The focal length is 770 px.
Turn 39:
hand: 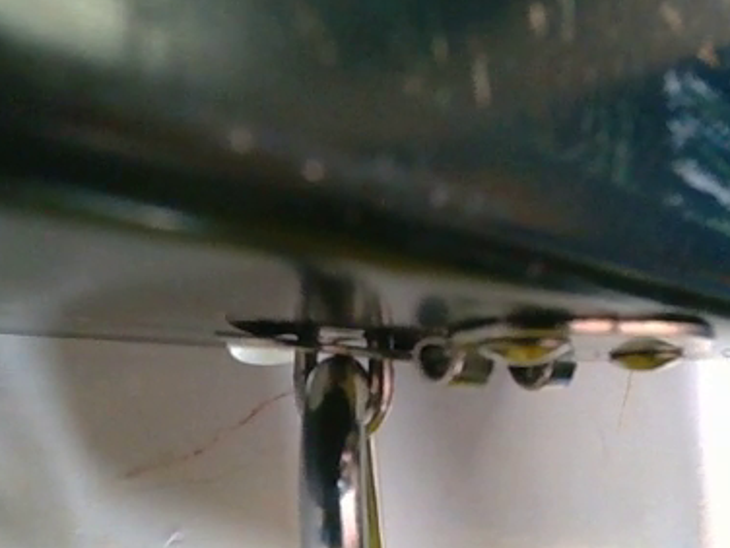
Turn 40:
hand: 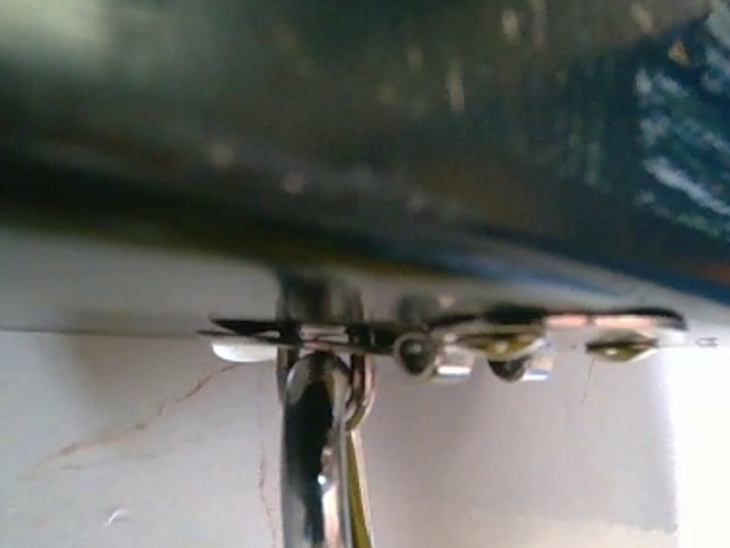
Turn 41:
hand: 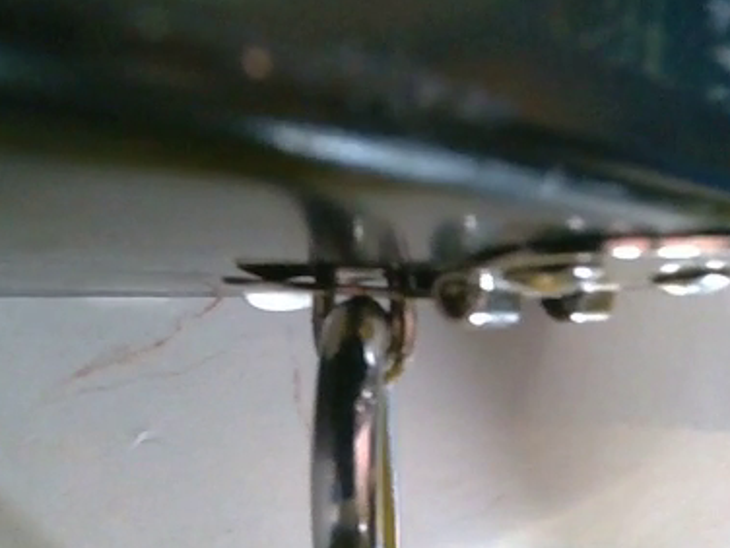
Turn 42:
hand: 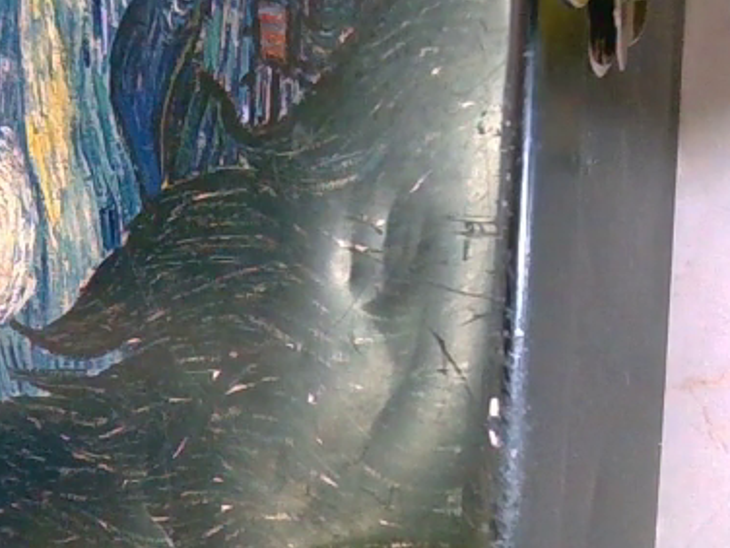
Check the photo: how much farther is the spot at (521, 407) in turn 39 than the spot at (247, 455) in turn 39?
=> 60 mm
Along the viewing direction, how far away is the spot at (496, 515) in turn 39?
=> 171 mm
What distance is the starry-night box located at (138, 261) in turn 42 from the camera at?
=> 96 mm
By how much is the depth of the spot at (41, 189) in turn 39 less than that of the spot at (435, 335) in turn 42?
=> 41 mm
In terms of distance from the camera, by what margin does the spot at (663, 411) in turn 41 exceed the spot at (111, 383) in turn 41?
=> 111 mm
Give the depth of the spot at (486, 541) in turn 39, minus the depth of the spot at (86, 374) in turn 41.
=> 68 mm
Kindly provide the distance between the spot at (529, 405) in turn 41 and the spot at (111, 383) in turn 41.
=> 97 mm
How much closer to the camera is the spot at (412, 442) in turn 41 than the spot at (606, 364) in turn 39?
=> 75 mm
